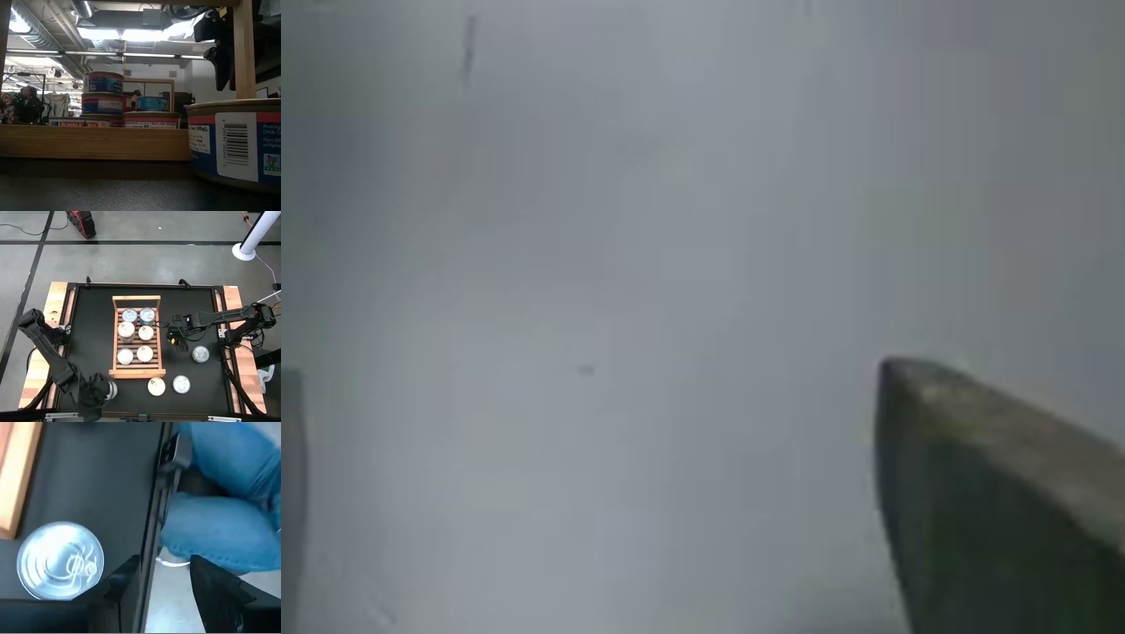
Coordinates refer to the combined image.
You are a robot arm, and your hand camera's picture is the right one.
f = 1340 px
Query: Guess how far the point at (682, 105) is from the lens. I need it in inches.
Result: 8.6 in
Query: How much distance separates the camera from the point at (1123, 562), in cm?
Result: 7.7 cm
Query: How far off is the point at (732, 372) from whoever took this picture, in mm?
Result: 233 mm
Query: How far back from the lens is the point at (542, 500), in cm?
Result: 22.9 cm
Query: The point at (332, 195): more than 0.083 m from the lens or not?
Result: yes
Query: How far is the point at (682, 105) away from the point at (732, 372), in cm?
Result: 4.7 cm
